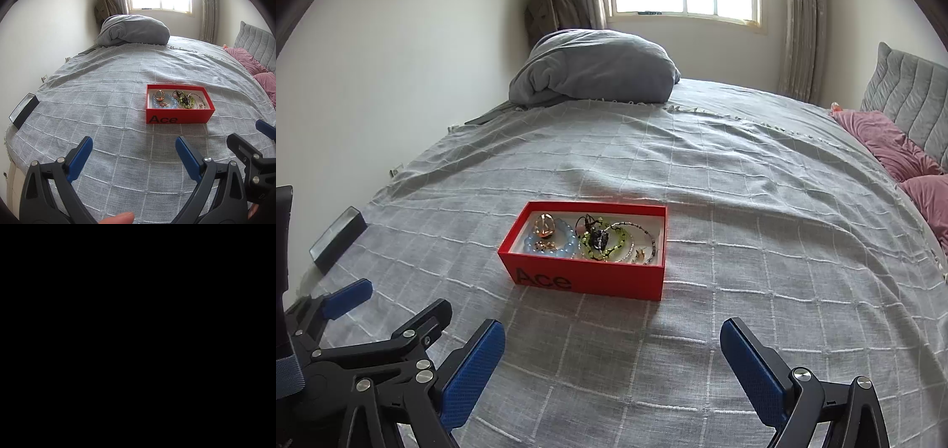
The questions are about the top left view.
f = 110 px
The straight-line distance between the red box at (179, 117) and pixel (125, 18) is 90.0 cm.
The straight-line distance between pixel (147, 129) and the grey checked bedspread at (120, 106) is 10.9 cm.
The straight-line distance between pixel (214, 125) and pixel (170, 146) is 15.5 cm.
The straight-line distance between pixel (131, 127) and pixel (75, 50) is 174.9 cm.
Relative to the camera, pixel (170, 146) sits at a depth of 22.3 cm.
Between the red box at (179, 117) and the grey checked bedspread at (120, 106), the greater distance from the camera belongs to the grey checked bedspread.
